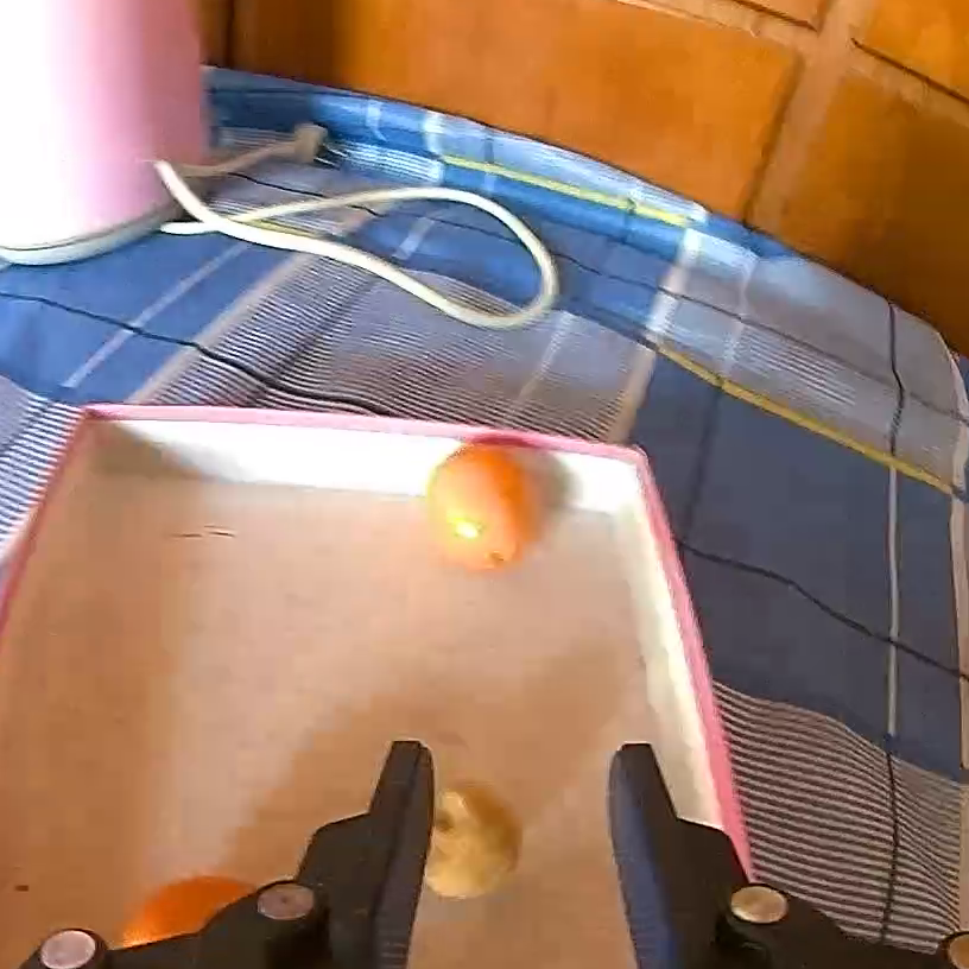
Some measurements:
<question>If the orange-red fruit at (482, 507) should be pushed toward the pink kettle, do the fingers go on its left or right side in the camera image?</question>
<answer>right</answer>
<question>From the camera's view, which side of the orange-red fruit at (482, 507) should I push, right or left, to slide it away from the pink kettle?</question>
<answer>left</answer>
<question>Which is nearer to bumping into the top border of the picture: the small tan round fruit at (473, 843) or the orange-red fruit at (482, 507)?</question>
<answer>the orange-red fruit</answer>
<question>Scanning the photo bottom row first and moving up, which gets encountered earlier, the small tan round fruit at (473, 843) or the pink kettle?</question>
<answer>the small tan round fruit</answer>
